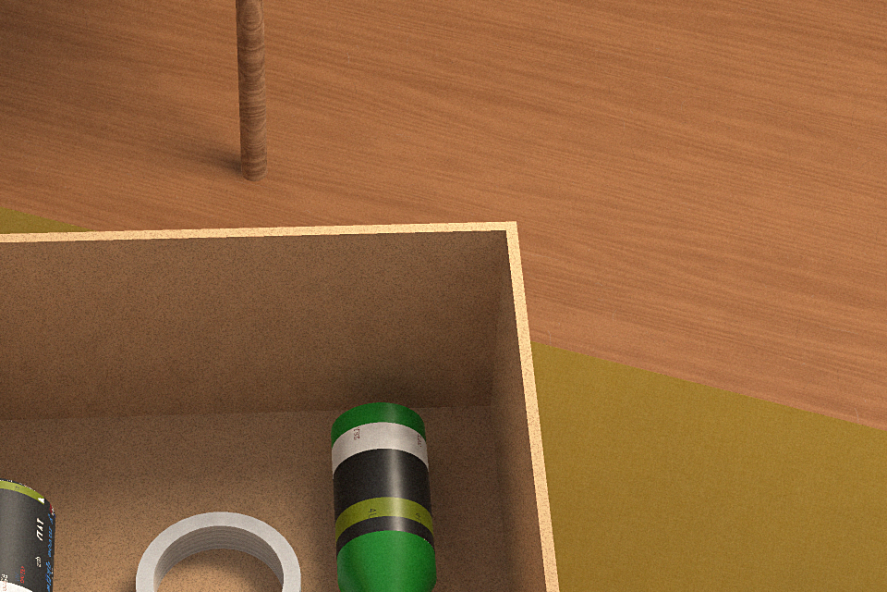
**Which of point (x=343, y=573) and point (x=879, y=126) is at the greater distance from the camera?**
point (x=879, y=126)

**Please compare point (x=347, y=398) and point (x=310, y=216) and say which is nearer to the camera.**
point (x=347, y=398)

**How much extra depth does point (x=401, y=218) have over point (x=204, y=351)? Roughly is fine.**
113 centimetres

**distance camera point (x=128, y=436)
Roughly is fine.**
152 centimetres

